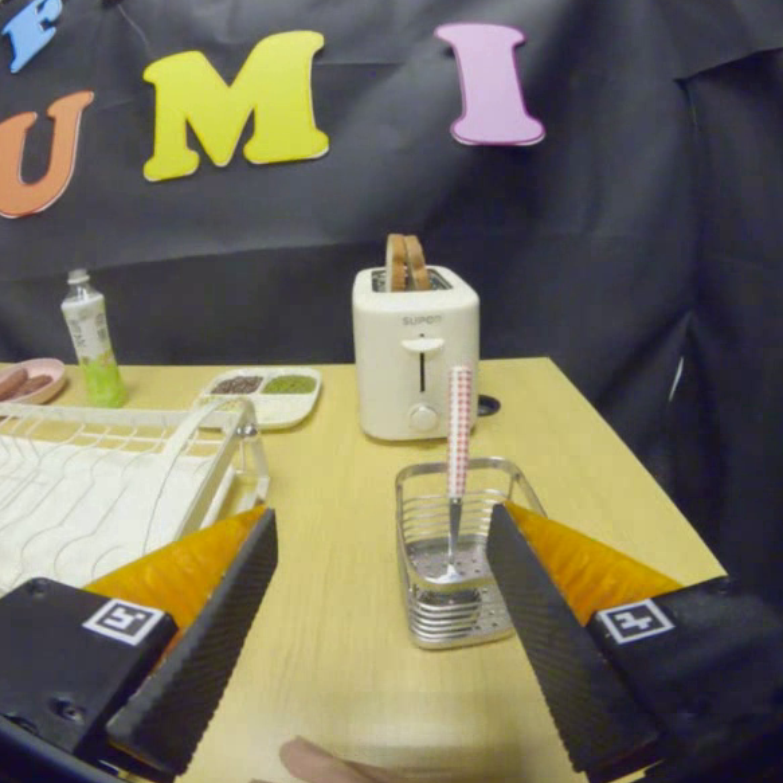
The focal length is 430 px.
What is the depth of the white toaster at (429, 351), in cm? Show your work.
Physical size ≈ 12.9 cm
Edges: (355, 355), (479, 349)
Size in the image = √((479 − 355)² + (355 − 349)²) = 124 px
Distance from the camera = focal length × physical size ÷ size in the image = 430 × 12.9 ÷ 124 = 44.7 cm
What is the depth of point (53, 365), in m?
0.670
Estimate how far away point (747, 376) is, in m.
0.546
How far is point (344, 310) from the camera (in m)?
0.760
